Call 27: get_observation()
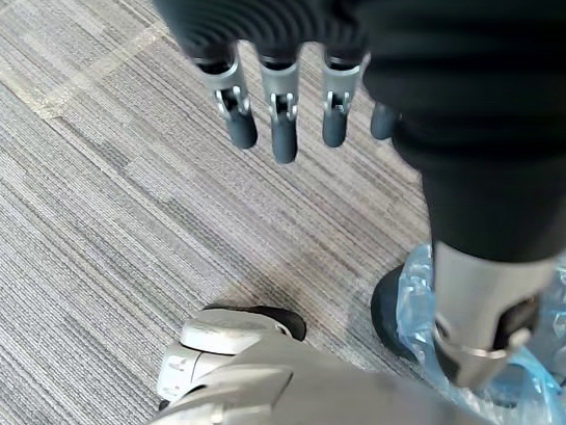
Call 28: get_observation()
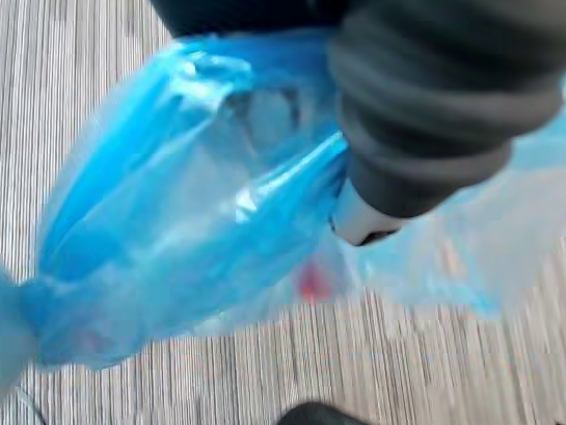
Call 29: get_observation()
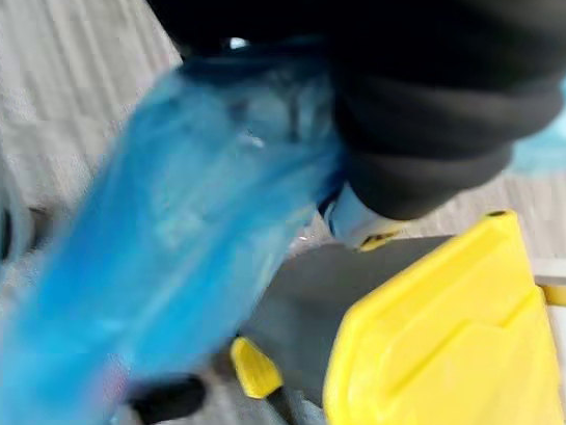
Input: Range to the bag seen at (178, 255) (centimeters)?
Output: roughly 10.2 cm
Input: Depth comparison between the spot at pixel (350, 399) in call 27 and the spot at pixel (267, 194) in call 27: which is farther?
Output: the spot at pixel (267, 194) in call 27
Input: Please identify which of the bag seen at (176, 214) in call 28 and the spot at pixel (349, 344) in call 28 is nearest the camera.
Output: the bag seen at (176, 214) in call 28
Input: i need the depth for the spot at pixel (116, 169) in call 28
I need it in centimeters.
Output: roughly 9.6 cm
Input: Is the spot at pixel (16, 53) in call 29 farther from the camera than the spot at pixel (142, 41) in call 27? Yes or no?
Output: no
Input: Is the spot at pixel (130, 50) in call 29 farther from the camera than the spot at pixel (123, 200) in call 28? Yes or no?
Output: yes
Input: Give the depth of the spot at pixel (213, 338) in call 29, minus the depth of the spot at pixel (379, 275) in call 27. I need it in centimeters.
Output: -46.9 cm
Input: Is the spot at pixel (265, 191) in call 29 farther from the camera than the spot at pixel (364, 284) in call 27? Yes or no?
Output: no
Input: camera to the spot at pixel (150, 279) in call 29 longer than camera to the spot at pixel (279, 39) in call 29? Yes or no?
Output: yes
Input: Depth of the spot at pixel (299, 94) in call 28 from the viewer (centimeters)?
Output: roughly 8.1 cm
